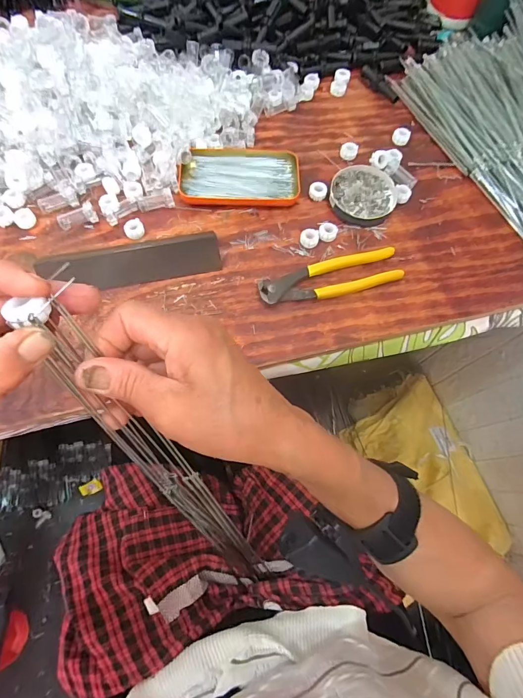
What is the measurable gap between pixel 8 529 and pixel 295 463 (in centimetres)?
110.4

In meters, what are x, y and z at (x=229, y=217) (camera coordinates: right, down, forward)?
(-0.040, -0.160, 0.465)

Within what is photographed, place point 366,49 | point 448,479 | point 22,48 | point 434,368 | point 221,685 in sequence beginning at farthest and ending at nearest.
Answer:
point 434,368 > point 448,479 > point 366,49 > point 22,48 > point 221,685

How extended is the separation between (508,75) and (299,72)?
0.29 m

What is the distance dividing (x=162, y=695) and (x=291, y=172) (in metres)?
0.59

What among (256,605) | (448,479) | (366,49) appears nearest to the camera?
(256,605)

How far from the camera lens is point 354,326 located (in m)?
0.42

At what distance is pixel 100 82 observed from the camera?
1.541 ft

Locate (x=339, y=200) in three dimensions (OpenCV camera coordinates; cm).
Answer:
(9.6, -18.4, 47.1)

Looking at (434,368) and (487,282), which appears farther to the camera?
(434,368)

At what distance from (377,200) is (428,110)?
0.19 meters

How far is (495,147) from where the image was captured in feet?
1.66

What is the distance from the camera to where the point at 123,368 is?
0.22 m

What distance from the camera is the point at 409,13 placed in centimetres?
59.8

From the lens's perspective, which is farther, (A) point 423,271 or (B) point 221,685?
(A) point 423,271

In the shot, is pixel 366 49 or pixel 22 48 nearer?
pixel 22 48

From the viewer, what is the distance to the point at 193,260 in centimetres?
43.9

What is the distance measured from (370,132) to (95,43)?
1.267ft

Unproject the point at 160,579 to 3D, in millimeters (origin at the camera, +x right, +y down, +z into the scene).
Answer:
(-112, 254, 421)

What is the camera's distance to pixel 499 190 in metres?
0.49

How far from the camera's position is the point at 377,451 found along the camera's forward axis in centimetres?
98.3

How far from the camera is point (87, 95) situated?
465mm

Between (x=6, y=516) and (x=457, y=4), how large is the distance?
143.4 cm
